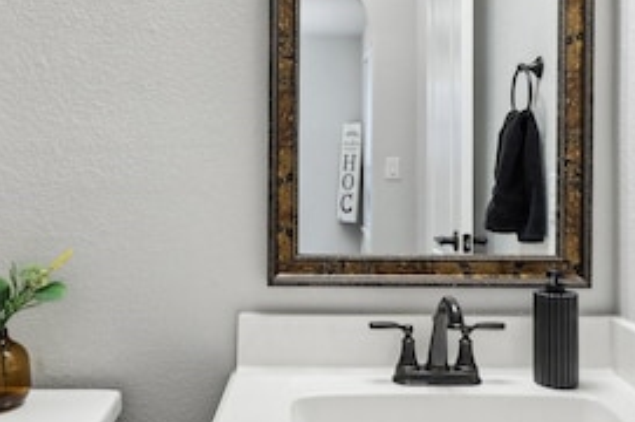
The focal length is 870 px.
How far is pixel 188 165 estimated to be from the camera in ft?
5.25

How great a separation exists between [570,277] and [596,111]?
12.1 inches

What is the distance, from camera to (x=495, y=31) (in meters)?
1.56

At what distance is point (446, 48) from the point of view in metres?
1.55

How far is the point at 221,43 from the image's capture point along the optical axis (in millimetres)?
1588

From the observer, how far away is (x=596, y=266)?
1.61 metres

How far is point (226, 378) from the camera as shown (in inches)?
64.1

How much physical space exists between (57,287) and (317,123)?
0.55 m

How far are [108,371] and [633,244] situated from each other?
98cm

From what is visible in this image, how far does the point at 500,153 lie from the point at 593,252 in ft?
0.83

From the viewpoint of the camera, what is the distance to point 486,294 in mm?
1621

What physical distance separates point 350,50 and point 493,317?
557mm

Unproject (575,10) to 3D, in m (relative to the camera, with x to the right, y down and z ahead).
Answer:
(0.47, -0.36, 1.56)

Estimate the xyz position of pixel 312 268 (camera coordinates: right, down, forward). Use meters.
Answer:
(-0.01, 0.11, 1.61)

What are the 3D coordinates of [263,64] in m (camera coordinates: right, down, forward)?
(-0.10, -0.27, 1.59)

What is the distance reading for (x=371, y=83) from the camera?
1.57 meters

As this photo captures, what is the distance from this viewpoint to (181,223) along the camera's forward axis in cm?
161

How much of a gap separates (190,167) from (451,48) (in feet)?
1.72
